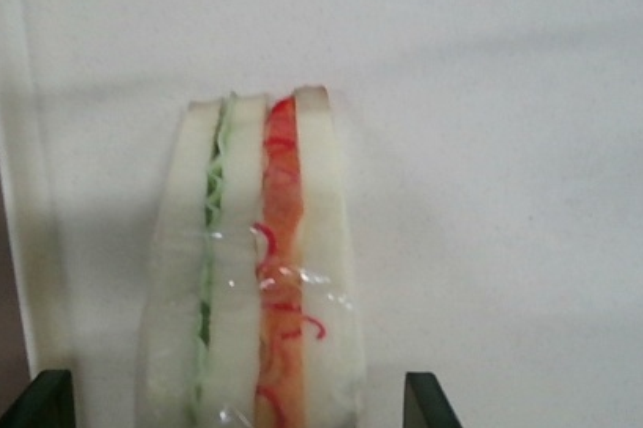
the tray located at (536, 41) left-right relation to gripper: right
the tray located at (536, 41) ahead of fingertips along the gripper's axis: 5.9cm
